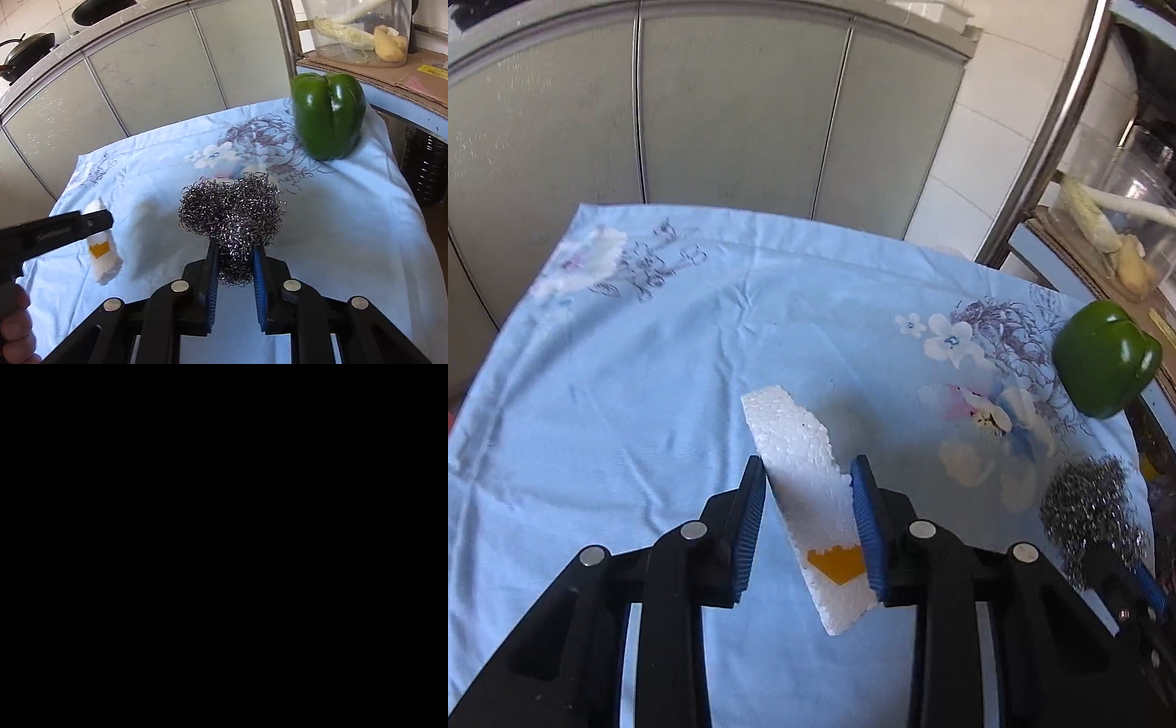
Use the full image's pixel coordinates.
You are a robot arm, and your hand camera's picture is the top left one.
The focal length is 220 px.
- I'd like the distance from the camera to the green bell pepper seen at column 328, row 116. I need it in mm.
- 173 millimetres.
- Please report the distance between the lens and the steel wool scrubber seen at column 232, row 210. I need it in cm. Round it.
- 13 centimetres.
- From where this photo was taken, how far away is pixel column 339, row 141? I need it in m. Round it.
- 0.18 metres.
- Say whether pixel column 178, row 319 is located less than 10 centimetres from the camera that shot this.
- Yes.
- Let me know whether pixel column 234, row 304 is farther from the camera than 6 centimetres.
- Yes.
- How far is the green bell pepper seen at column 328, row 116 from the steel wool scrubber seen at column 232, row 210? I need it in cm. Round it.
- 12 centimetres.
